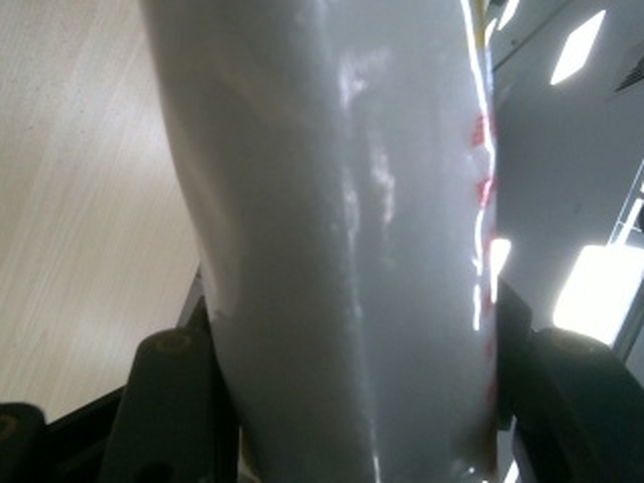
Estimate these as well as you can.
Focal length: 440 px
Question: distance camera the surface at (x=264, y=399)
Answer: Roughly 6.5 cm.

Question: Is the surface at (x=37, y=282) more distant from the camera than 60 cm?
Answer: No.

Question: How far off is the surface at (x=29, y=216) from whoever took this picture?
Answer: Roughly 23.0 cm.

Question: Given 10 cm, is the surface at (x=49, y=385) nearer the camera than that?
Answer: No.

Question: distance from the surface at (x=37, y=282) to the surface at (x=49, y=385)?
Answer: Roughly 12.7 cm.

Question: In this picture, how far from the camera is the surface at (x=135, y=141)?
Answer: Roughly 31.7 cm.

